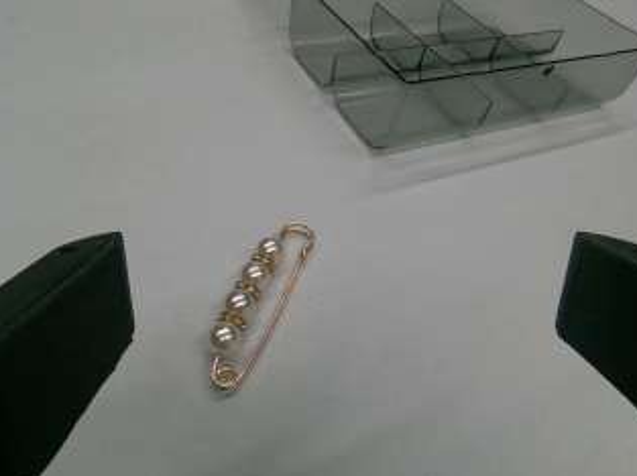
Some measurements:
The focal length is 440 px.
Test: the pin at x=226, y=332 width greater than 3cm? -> no
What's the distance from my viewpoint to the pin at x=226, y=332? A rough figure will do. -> Somewhere near 14cm.
